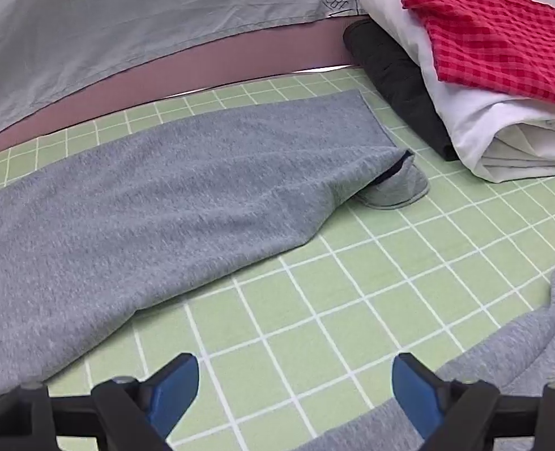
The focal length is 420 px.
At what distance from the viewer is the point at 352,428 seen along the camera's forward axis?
0.20 metres

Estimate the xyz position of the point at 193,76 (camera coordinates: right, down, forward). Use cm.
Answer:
(-10.9, -19.2, 51.3)

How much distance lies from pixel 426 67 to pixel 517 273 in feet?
0.77

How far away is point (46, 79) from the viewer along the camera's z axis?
437mm

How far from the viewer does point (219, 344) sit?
0.840 feet

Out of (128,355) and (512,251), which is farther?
(512,251)

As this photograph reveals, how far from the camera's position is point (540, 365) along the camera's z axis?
8.93 inches

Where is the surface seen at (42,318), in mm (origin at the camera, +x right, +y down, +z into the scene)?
(-166, 62, 259)

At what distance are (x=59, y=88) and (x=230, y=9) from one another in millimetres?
236

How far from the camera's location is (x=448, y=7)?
36.6cm

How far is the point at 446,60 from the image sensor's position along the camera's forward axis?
0.36 m

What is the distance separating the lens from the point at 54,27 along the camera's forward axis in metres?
0.41

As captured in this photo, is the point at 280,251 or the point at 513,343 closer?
the point at 513,343

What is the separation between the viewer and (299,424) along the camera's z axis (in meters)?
0.22

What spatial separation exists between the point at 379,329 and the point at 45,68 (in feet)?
1.52

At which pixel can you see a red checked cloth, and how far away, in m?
[506, 38], 0.349 m

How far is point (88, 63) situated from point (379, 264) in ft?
1.35

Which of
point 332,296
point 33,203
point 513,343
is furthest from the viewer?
point 33,203
